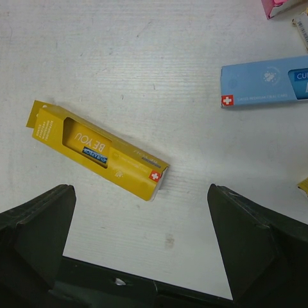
Measured left/right from the fingertips, the yellow carton located at (99, 151) sits 2 inches left.
Seen from the wrist camera, the blue carton located at (288, 87) is offset from the fingertips by 5 inches right.
For the fingertips to be even with the blue carton located at (288, 87), the arm must advance 4 inches.
The yellow carton located at (99, 151) lies ahead of the gripper tips, along the gripper axis, by 4 inches.
